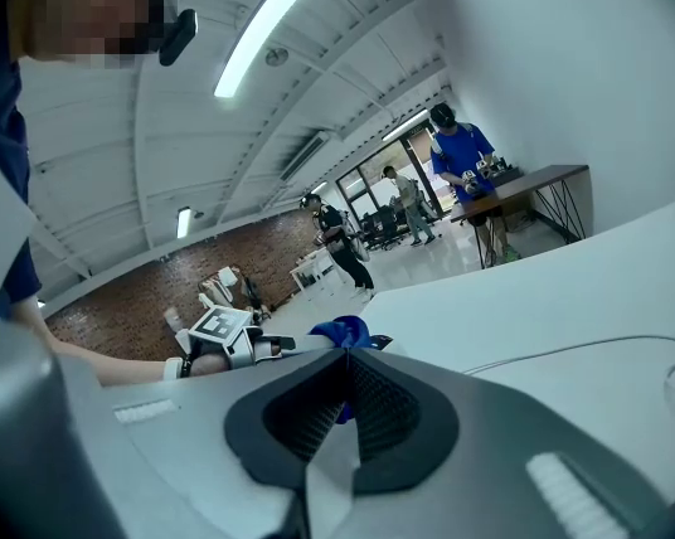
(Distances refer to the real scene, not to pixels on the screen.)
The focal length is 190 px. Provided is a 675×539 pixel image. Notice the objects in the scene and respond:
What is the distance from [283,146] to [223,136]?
1238 mm

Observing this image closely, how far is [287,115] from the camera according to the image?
1.948 metres

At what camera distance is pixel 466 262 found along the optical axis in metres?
2.005

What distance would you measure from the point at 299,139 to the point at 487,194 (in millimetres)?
3118

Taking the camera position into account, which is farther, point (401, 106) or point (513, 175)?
point (401, 106)

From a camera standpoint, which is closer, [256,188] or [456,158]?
[456,158]

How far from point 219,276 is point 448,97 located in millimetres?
6210

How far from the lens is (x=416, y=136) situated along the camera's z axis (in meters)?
3.636

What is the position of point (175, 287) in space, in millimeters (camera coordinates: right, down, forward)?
(-3350, 426, 3347)

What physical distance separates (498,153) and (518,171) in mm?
836

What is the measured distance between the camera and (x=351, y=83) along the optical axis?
6.397 ft

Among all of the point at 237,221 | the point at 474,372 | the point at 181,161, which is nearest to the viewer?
the point at 474,372

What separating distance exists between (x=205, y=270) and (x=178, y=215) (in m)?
1.691

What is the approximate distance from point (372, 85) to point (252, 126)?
1918mm

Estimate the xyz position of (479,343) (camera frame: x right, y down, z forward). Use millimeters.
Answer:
(216, 118, 244)

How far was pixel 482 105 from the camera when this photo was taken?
5.248 ft

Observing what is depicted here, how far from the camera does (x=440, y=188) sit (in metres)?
3.930

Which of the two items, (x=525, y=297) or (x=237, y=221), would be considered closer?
(x=525, y=297)

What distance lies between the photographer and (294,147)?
3.154 metres

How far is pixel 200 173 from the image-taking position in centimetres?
238.5

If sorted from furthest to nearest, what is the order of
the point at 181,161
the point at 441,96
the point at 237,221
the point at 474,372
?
the point at 237,221
the point at 441,96
the point at 181,161
the point at 474,372

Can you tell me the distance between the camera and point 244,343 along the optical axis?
0.216 m

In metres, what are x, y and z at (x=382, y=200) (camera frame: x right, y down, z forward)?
(1.119, -1.730, 4.535)
